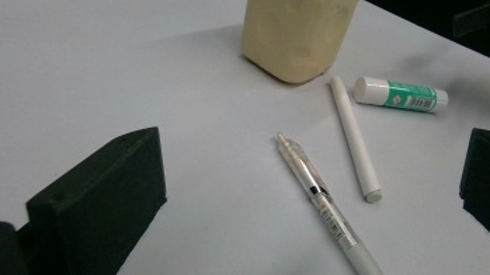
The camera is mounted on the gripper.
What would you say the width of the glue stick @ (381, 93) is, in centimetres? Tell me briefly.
The glue stick @ (381, 93) is roughly 2.4 cm across.
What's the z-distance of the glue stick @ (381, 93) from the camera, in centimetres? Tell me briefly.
The depth of the glue stick @ (381, 93) is 29.5 cm.
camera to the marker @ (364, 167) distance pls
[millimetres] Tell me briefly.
The range from the camera to the marker @ (364, 167) is 218 mm.
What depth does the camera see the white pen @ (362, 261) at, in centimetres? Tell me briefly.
The white pen @ (362, 261) appears at a camera distance of 16.4 cm.
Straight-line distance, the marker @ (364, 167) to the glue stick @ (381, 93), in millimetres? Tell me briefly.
From the marker @ (364, 167) to the glue stick @ (381, 93) it is 103 mm.
